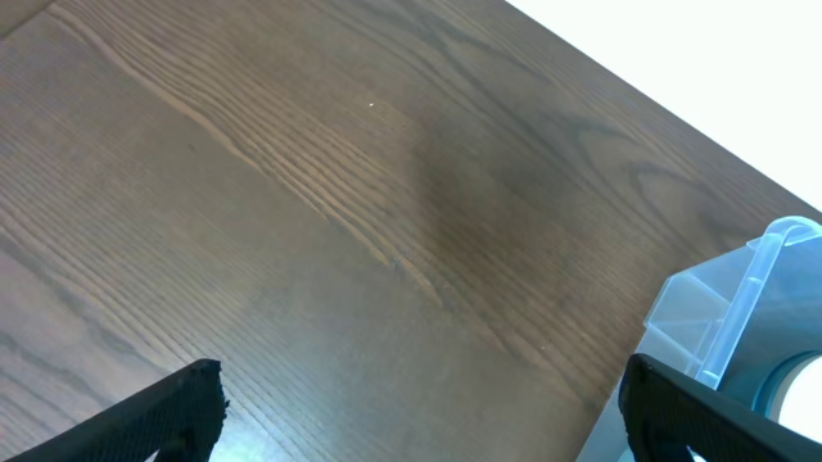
Input: Where does the container at <735, 318> sit laterally compared with the fingertips?
(a) 22.2 centimetres to the right (b) 22.2 centimetres to the left
Output: (a)
Input: how far is the container at <735, 318> in front of gripper along the direction its pointing
(a) 7.3 centimetres (b) 15.9 centimetres (c) 3.3 centimetres
Output: (b)
